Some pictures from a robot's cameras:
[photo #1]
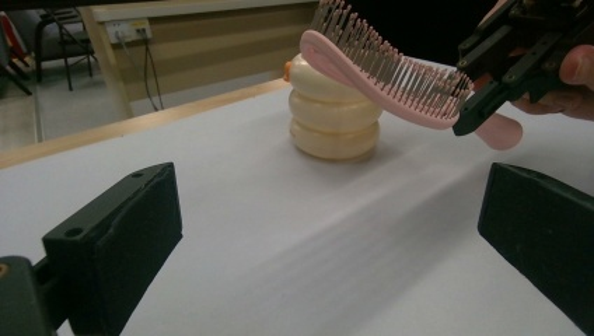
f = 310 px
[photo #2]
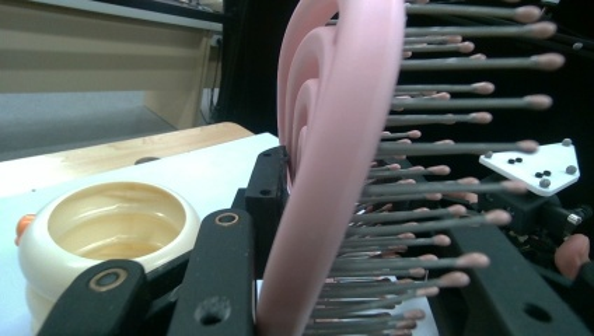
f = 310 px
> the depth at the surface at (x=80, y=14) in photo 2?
122.6cm
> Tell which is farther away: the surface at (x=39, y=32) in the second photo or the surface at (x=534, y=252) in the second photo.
The surface at (x=39, y=32) in the second photo
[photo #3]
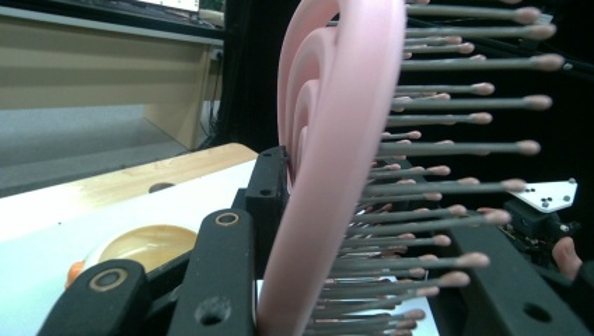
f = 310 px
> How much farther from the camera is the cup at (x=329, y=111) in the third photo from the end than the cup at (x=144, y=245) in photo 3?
4.8cm
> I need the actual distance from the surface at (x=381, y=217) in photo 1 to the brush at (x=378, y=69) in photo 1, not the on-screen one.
13.4cm
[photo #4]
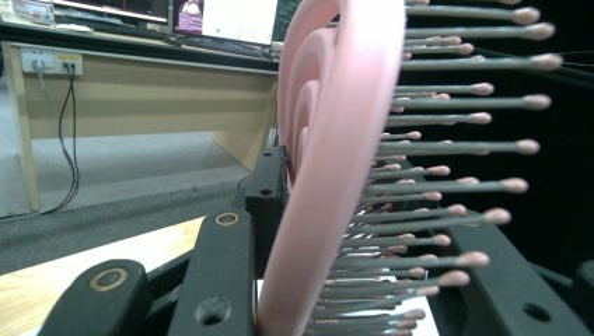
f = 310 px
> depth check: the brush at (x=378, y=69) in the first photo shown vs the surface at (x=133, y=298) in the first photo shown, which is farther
The brush at (x=378, y=69) in the first photo shown
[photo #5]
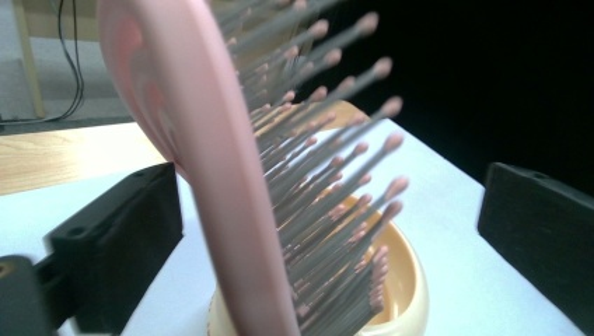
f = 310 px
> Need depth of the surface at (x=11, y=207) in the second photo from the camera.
30.0cm
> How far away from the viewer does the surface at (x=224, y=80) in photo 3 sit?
148.6cm
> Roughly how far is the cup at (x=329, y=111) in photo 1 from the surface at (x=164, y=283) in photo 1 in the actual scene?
20.4cm
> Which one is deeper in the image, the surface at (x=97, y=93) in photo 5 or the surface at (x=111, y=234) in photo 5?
The surface at (x=97, y=93) in photo 5
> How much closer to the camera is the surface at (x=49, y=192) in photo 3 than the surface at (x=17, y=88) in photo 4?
68.9cm
